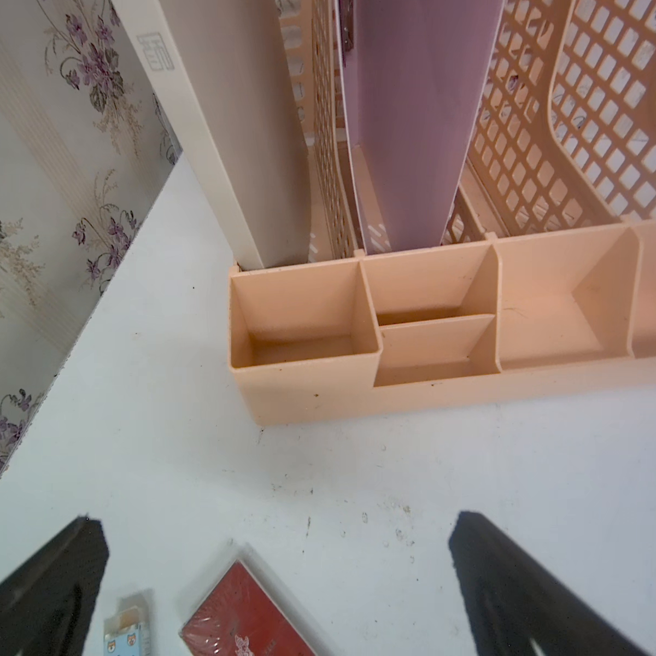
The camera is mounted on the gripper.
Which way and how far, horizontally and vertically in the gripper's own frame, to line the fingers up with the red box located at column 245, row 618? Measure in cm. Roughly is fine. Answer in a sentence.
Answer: Aligning the claw with the red box located at column 245, row 618 in the tool frame takes 2 cm to the left and 14 cm down.
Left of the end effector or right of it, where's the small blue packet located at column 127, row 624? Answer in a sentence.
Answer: Aligning the TCP with the small blue packet located at column 127, row 624 requires a shift to the left.
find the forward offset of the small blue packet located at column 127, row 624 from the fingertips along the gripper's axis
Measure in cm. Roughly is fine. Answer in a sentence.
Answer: The axial distance from the jaws to the small blue packet located at column 127, row 624 is 6 cm.
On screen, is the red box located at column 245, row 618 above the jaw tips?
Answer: No.
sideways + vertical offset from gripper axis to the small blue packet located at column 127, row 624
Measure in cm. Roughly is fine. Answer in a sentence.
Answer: Aligning the claw with the small blue packet located at column 127, row 624 in the end effector's frame takes 9 cm to the left and 17 cm down.
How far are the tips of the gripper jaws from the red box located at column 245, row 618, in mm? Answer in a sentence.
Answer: The gap between the jaw tips and the red box located at column 245, row 618 is about 155 mm.
